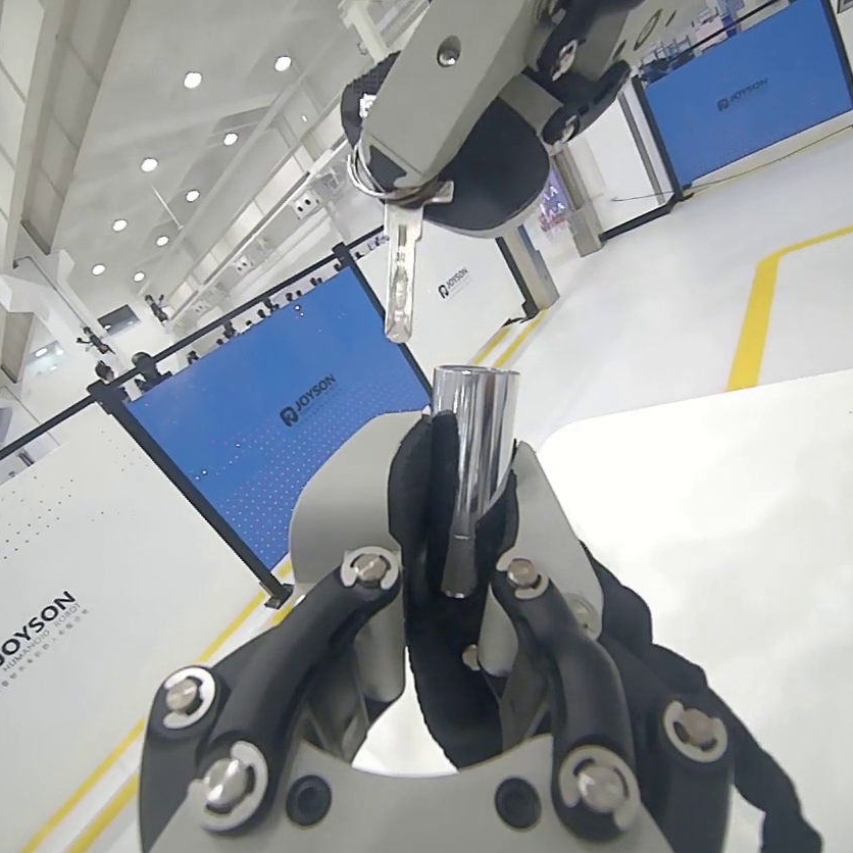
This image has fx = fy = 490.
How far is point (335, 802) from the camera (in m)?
0.061
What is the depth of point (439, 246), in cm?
323.4
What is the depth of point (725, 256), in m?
2.780
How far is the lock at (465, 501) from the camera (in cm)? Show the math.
Actual size ≈ 5.0 cm
Edge pixels: (458, 599), (477, 366)
Apparent size = √((477 − 458)² + (599 − 366)²) = 234 px
Distance from the camera = focal length × actual size ÷ apparent size = 490 × 5.0 ÷ 234 = 10.5 cm
